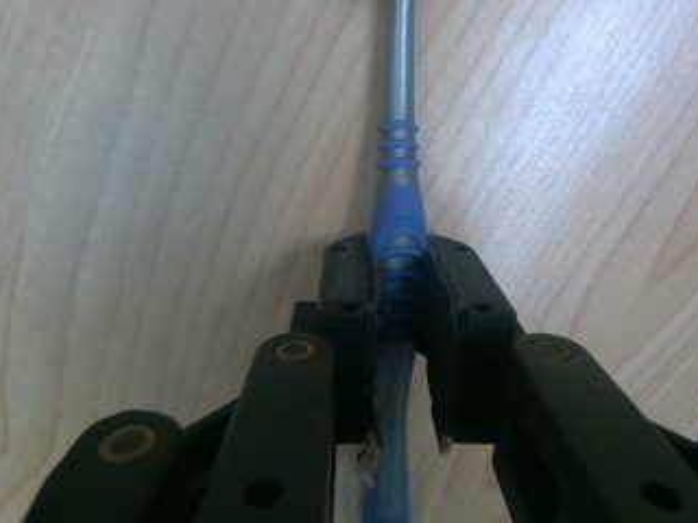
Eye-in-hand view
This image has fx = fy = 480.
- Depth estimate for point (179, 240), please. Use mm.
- 108 mm.
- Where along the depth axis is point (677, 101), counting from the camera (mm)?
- 98 mm.
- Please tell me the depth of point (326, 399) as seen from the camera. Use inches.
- 2.5 in.
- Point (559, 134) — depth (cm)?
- 10.0 cm.
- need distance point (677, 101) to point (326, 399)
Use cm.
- 9.6 cm.
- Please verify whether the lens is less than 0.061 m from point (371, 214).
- No.
